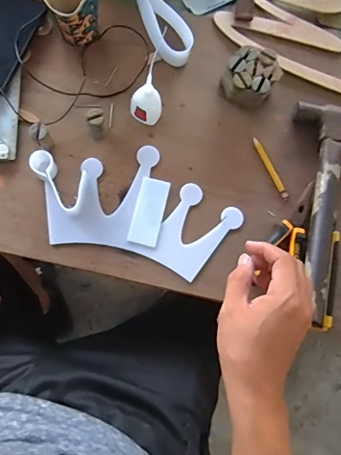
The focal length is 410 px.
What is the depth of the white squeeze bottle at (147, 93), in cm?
54.0
